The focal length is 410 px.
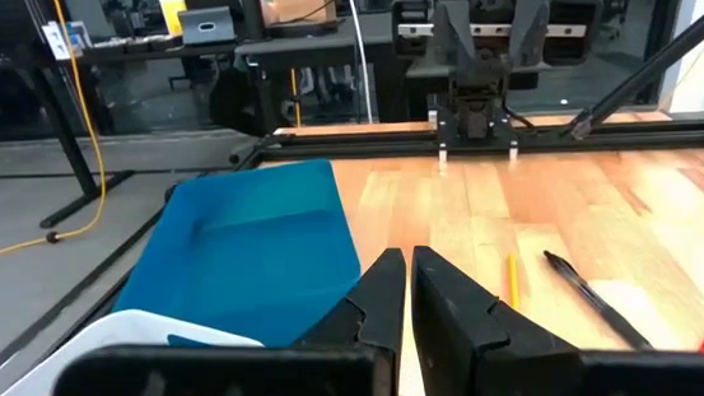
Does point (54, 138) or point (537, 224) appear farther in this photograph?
point (54, 138)

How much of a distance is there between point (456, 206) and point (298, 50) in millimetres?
654

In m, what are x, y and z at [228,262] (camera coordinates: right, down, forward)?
(-0.135, 0.071, 0.461)

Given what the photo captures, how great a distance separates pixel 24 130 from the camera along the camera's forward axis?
3.702m

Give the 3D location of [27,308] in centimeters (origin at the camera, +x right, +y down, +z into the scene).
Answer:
(-135.8, 46.4, 177.6)

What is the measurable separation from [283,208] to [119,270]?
5.851 ft

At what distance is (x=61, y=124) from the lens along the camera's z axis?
257.4 centimetres

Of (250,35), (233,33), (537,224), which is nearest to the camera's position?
(537,224)

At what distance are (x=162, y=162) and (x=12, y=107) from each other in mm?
1704

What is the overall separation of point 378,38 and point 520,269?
27.74 inches

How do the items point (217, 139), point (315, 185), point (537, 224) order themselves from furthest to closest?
point (217, 139)
point (315, 185)
point (537, 224)

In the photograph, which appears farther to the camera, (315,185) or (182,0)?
(182,0)

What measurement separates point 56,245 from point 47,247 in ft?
0.129

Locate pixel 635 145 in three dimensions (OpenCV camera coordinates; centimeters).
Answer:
(42.7, -7.9, 59.6)

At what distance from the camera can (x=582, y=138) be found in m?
0.609

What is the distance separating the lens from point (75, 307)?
5.792ft

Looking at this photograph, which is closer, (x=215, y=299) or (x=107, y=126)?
(x=215, y=299)

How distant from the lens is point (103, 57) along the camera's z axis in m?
1.864

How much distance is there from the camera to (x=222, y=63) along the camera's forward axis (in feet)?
10.833

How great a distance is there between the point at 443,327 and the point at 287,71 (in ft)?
7.728

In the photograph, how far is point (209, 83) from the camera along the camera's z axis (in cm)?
343.8

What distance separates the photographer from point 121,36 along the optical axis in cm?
198.5

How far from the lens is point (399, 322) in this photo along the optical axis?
66 millimetres
